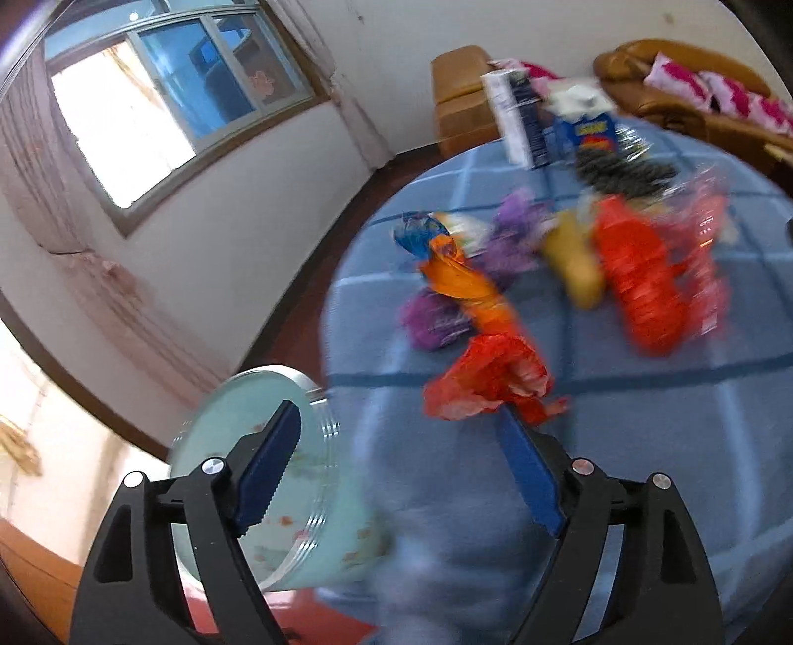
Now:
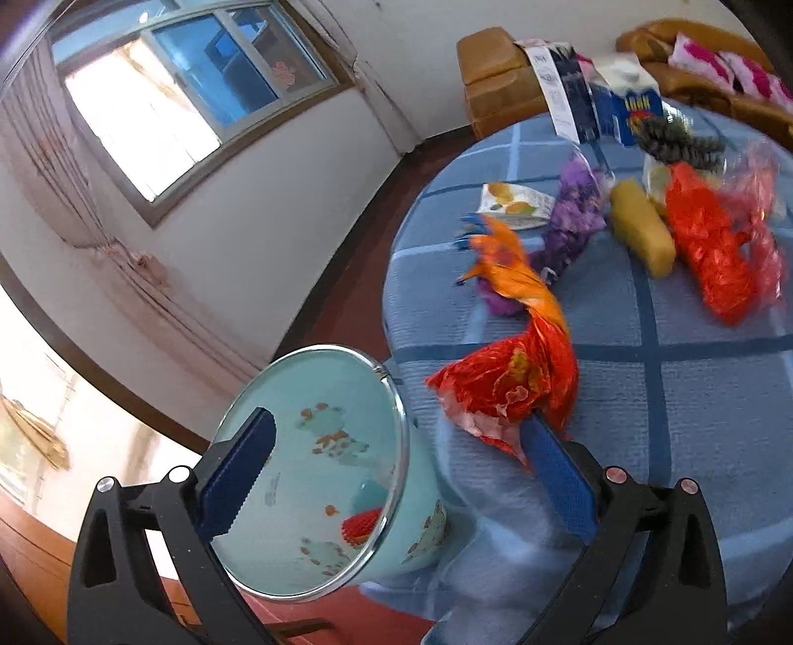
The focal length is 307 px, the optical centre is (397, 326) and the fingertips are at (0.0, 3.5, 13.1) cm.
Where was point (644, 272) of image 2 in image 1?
[571, 306]
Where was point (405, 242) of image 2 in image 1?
[347, 271]
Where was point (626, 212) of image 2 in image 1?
[554, 246]
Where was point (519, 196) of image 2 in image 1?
[458, 226]
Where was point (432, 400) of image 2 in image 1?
[355, 422]
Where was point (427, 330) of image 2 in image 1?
[357, 358]
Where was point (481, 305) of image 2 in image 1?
[407, 337]
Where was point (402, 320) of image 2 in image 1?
[334, 348]
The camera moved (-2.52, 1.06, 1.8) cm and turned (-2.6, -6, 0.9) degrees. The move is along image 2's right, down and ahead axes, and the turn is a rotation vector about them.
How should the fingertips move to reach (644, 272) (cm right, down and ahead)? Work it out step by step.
Match in image 1: (571, 306)
Lens distortion: too large to triangulate
Depth: about 14.8 cm
Right of the camera: about 16.0 cm
Down from the camera: about -3.5 cm
From the fingertips = (right, down, depth) - fingertips = (16.0, -3.5, 14.8) - (0.0, 3.5, 13.1) = (16.0, -7.0, 1.7) cm
Between the fingers? no
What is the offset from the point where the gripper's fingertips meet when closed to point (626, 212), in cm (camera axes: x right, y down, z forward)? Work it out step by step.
Match in image 1: (554, 246)
Lens distortion: too large to triangulate
Depth: about 15.0 cm
Right of the camera: about 15.1 cm
Down from the camera: about -7.5 cm
From the fingertips = (right, down, depth) - fingertips = (15.1, -7.5, 15.0) - (0.0, 3.5, 13.1) = (15.1, -11.0, 1.9) cm
Between the fingers? no
